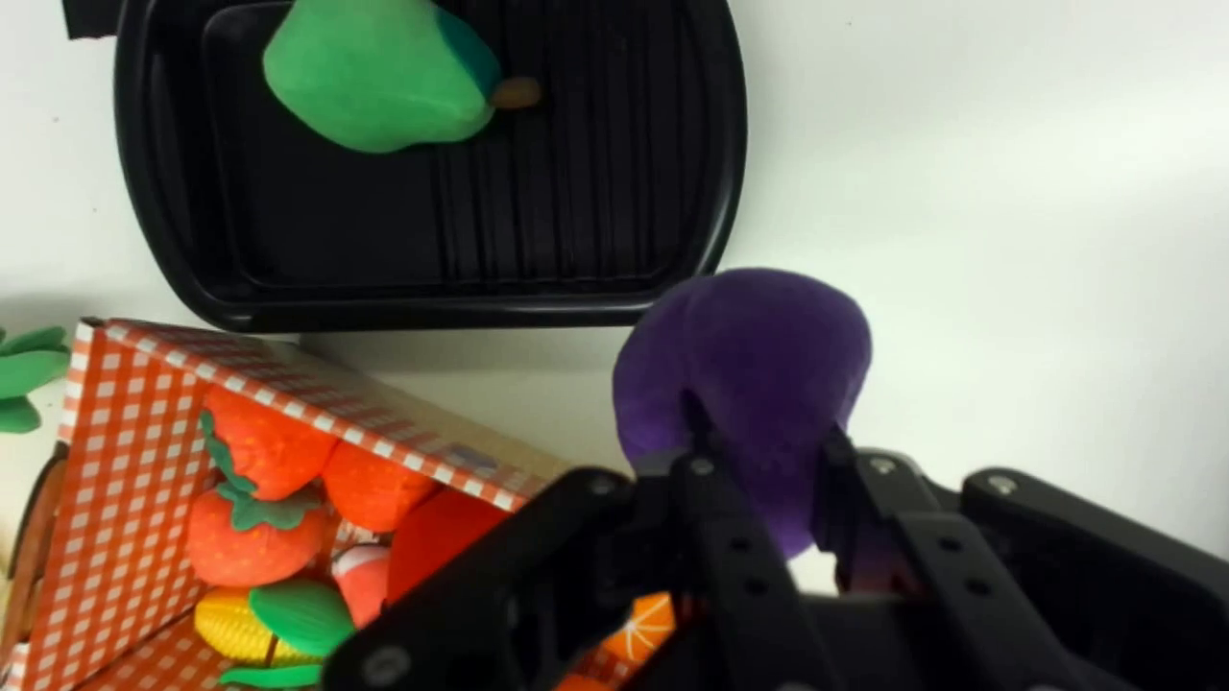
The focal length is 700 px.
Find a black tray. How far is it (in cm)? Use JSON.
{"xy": [531, 226], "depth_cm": 30.5}
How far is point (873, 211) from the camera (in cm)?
29.2
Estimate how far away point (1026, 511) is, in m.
0.11
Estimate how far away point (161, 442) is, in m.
0.28
